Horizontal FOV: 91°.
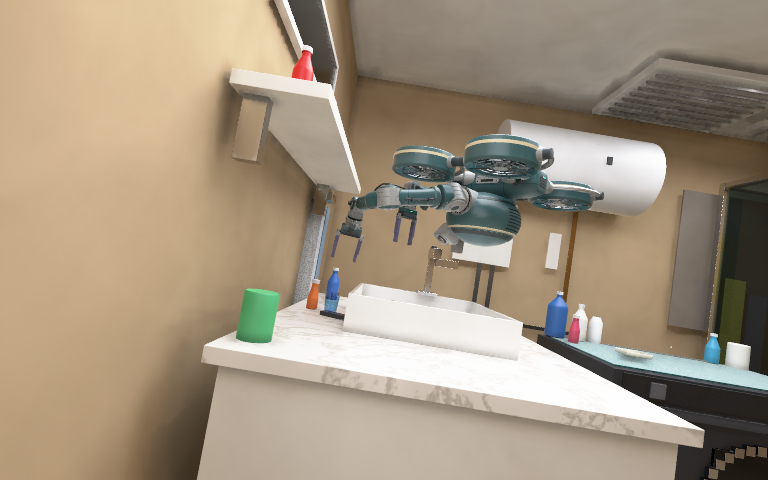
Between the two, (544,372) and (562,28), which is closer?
(544,372)

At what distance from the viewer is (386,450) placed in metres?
0.88

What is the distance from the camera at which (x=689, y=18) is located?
2.08 meters

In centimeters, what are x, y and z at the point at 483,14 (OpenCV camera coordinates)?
(60.5, -137.0, 231.9)

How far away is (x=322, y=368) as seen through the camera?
2.816ft

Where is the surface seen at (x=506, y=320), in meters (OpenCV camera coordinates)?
(0.415, 0.273, 1.292)

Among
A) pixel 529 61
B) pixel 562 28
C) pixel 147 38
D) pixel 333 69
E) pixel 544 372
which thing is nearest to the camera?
pixel 147 38

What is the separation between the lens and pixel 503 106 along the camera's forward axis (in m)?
3.34

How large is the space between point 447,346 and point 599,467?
1.716 feet

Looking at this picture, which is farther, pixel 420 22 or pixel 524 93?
pixel 524 93

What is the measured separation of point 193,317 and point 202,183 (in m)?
0.37

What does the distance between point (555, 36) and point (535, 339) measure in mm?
2278

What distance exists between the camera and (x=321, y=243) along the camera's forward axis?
237.9 cm

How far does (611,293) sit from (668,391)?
1.90 meters

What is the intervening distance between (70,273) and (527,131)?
288.5 centimetres

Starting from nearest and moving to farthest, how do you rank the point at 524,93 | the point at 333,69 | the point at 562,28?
1. the point at 333,69
2. the point at 562,28
3. the point at 524,93

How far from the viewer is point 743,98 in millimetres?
2482

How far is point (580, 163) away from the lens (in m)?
2.81

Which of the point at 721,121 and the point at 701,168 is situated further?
the point at 701,168

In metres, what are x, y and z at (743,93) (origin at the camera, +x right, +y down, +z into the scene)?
(2.327, -0.948, 2.470)

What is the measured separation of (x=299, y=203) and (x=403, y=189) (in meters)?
0.87

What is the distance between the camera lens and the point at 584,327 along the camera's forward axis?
217.4 cm

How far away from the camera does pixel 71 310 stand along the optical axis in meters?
0.62
